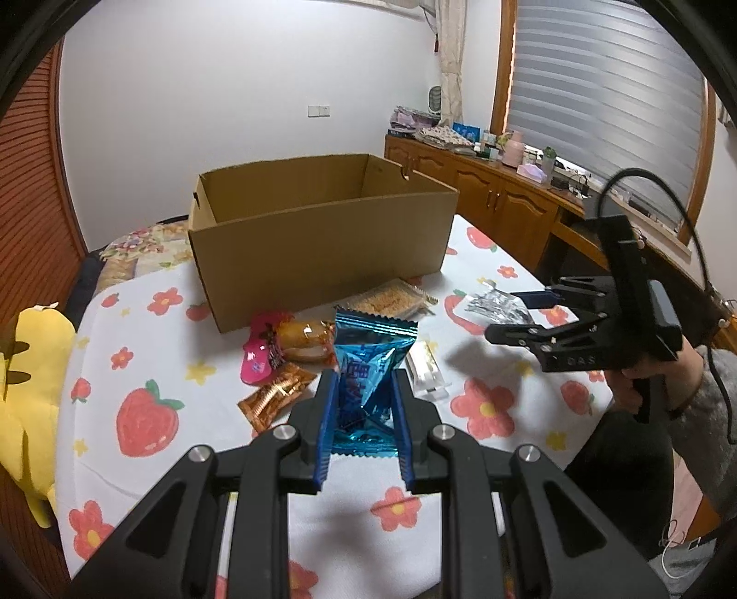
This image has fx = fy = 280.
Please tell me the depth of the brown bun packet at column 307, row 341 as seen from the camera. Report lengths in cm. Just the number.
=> 24.1
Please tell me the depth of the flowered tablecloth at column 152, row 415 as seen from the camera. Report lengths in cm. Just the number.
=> 18.9
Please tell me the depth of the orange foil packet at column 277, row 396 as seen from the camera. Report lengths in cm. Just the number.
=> 21.2
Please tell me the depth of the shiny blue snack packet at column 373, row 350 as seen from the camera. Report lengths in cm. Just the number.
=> 12.2
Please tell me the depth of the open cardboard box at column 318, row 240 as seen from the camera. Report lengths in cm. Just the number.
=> 26.5
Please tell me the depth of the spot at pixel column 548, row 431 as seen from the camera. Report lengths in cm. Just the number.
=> 20.9
